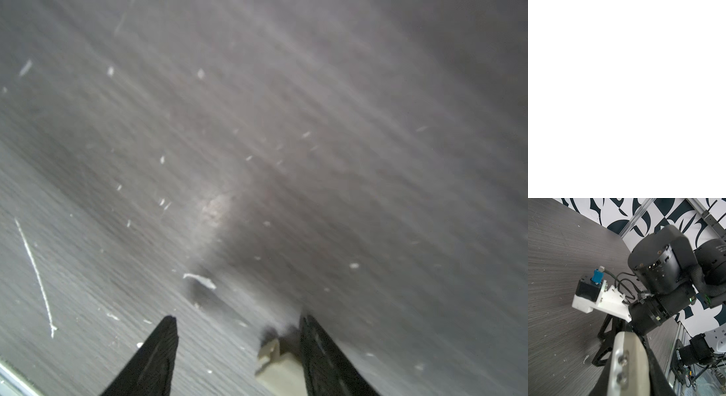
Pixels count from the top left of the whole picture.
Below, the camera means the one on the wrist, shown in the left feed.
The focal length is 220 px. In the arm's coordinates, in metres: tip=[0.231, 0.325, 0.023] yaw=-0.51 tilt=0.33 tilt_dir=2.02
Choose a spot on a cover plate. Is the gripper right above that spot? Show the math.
Cover plate: pixel (275, 360)
Spot straight below the gripper: (242, 310)
Error right in the picture ≈ 0.016 m
Error up in the picture ≈ -0.020 m
Picture right, in the arm's axes = (cos(yaw), sin(yaw)) = (cos(-0.51), sin(-0.51)) = (0.873, -0.488)
Picture up, in the arm's axes = (-sin(yaw), cos(yaw)) = (0.488, 0.873)
Move = error right × picture right + error up × picture up = 0.016 × (0.873, -0.488) + (-0.020) × (0.488, 0.873) = (0.004, -0.025) m
New position = tip + move = (0.231, 0.325) + (0.004, -0.025) = (0.235, 0.300) m
Length of the move = √(0.004² + (-0.025)²) = 0.025 m
Lined up (within 0.02 m)? 0.025 ≥ 0.02, so no
